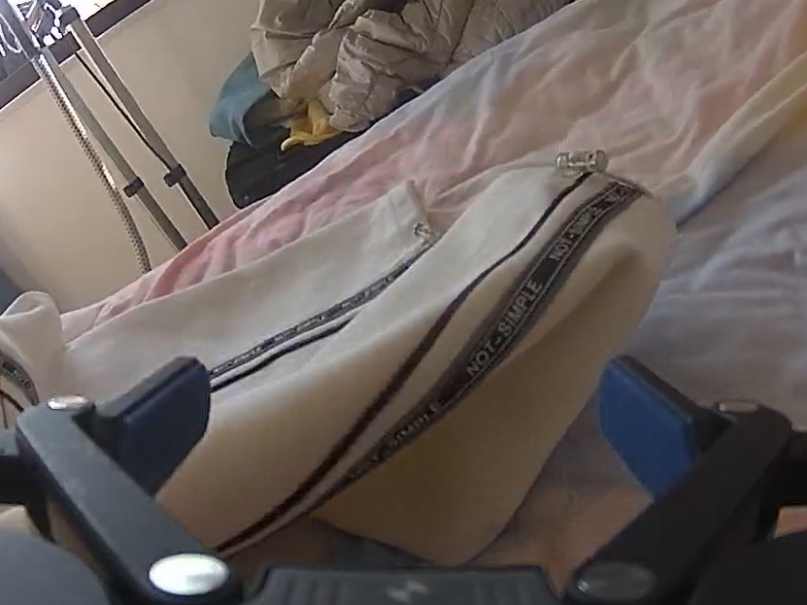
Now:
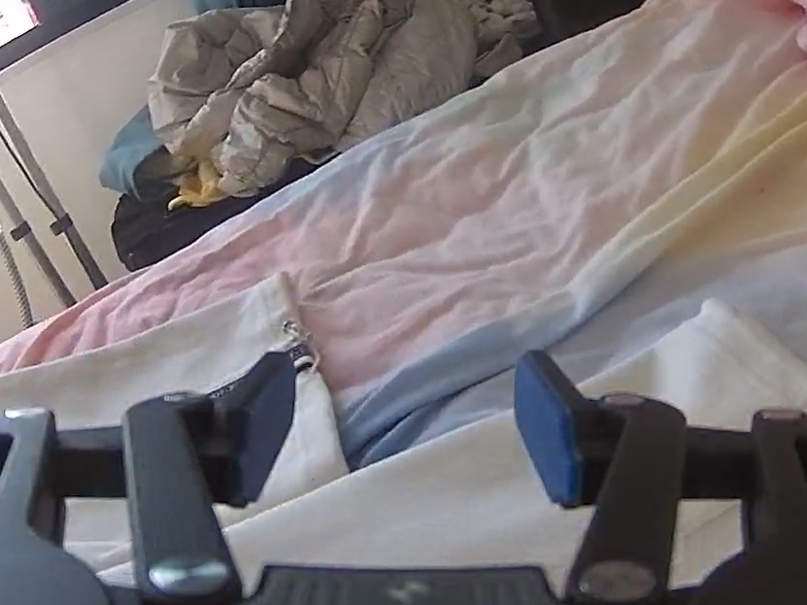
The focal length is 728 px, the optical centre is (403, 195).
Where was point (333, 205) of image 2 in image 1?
[451, 117]
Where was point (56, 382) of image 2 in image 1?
[188, 309]
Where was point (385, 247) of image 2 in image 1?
[506, 151]
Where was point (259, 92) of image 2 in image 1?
[363, 28]
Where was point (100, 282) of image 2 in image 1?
[219, 221]
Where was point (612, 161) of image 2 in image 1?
[719, 54]
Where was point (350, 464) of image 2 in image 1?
hidden
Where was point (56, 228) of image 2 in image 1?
[170, 179]
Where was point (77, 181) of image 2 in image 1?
[186, 133]
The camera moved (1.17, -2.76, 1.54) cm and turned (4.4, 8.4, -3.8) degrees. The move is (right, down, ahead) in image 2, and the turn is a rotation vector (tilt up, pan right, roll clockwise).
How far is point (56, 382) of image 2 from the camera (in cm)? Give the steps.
Match in image 1: (188, 309)
Lens distortion: too large to triangulate
Depth ~ 52.4 cm
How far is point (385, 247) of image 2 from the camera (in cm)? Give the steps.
Match in image 1: (506, 151)
Lens distortion: small
Corrected for the turn = (506, 151) rotated by (-4.4, -8.4, 3.8) degrees = (399, 211)
Disparity in y = 211 - 247 = -36 px
Pixels from centre = 211 - 195 = 16 px
Depth = (focal length * move down - pixels from centre * move ahead) / disparity = (728 * (-2.76) - 16 * 1.54) / (-36) = (-2009.28 - 24.64) / (-36) = -2033.92 / (-36) = 56.5 cm
